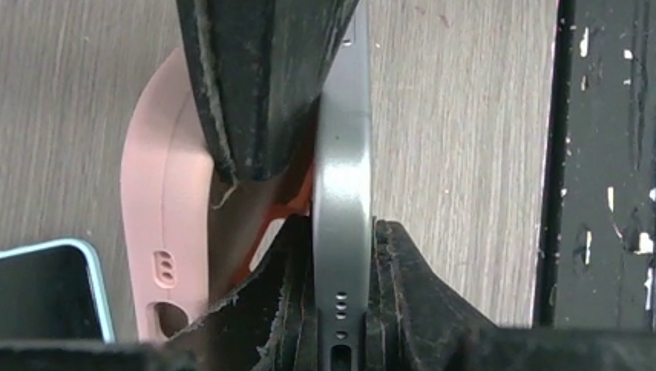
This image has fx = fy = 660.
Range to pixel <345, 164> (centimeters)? 8.8 cm
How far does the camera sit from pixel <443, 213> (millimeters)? 380 mm
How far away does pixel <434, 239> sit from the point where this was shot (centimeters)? 37.9 cm
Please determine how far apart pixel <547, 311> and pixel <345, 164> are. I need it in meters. 0.332 m
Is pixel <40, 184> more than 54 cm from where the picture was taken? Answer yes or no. no
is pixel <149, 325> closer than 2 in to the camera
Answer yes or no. no
